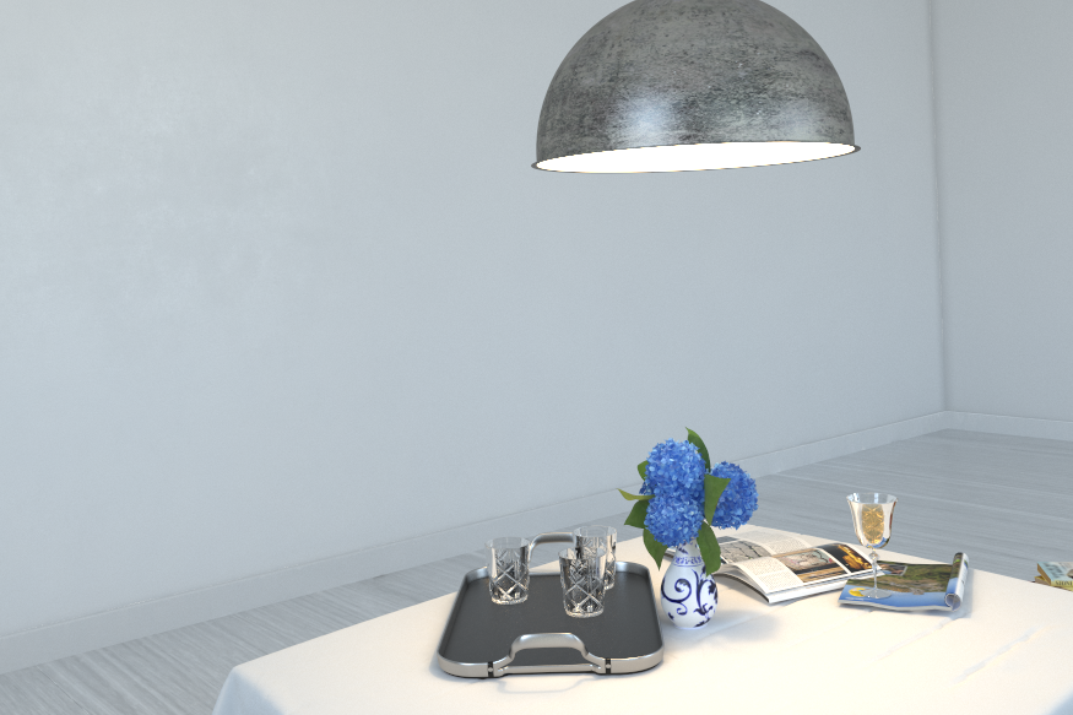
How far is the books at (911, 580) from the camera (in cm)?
221.9
